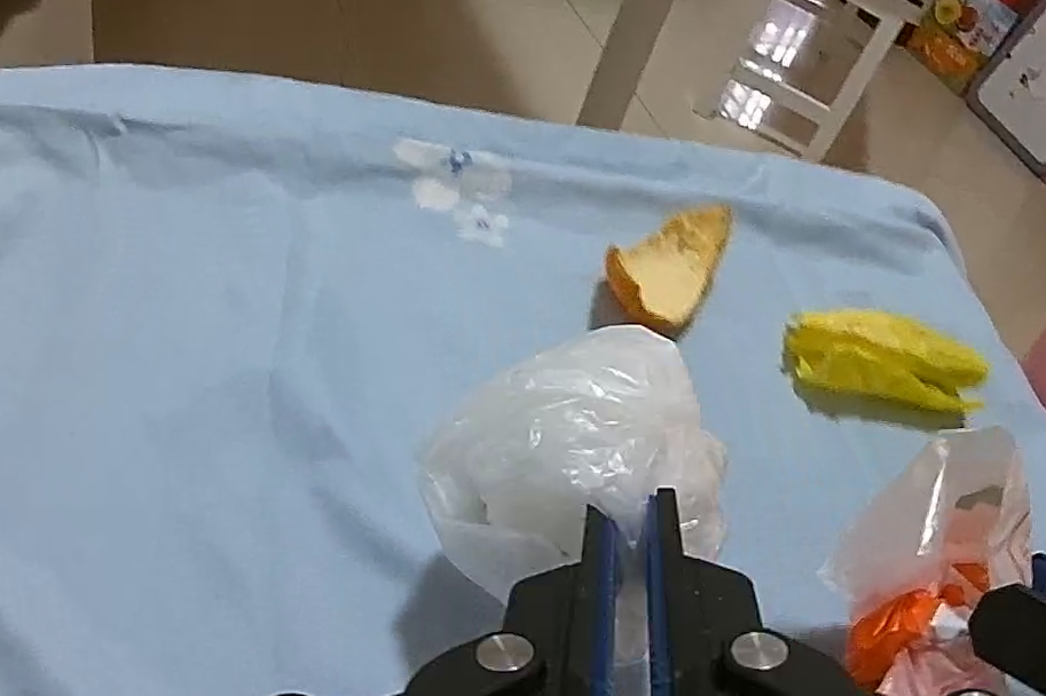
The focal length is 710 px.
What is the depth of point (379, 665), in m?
0.15
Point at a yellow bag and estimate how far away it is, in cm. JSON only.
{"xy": [883, 364], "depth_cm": 26.4}
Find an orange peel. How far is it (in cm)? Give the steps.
Position in the image: (673, 265)
Endpoints: (631, 245), (713, 278)
Apparent size = sqrt((713 - 631)**2 + (278 - 245)**2) = 88 px
Real size ~ 3.5 cm
Distance = focal length * real size / apparent size = 710 * 3.5 / 88 = 28.2 cm
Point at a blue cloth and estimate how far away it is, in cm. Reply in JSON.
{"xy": [89, 380], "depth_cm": 16.4}
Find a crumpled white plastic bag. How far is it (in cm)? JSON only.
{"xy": [564, 442], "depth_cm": 13.3}
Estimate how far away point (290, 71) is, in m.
1.09
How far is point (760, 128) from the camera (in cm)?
151.6
